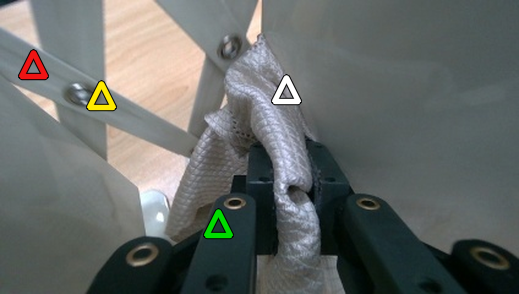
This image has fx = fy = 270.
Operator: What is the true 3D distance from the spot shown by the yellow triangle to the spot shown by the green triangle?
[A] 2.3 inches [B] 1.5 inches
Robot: [A] 2.3 inches
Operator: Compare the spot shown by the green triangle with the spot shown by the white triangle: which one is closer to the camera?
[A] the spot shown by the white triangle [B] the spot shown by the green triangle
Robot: [B] the spot shown by the green triangle
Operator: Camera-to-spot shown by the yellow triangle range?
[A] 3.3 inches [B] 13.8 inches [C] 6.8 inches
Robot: [A] 3.3 inches
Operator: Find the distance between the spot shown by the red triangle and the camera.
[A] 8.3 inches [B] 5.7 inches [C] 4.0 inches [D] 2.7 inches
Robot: [D] 2.7 inches
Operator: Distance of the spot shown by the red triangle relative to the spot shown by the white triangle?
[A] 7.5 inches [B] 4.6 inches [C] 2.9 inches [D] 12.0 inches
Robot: [C] 2.9 inches
